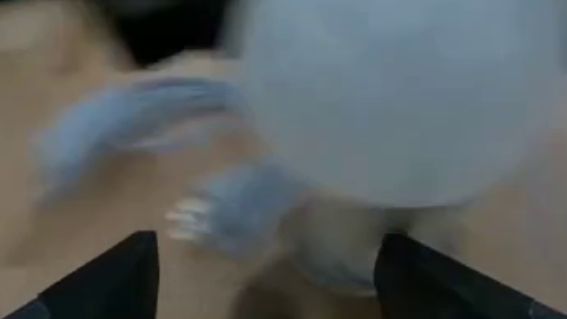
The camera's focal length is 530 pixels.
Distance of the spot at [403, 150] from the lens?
~3.5 in
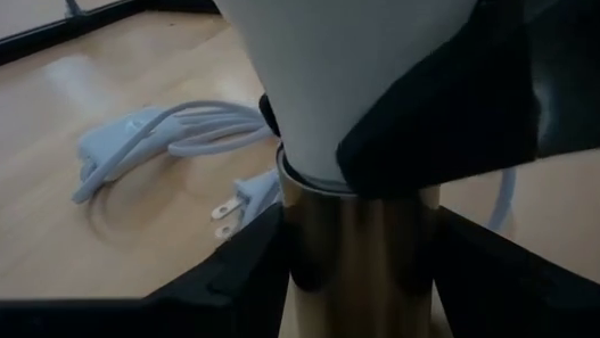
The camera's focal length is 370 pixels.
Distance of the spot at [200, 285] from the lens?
~2.5 in
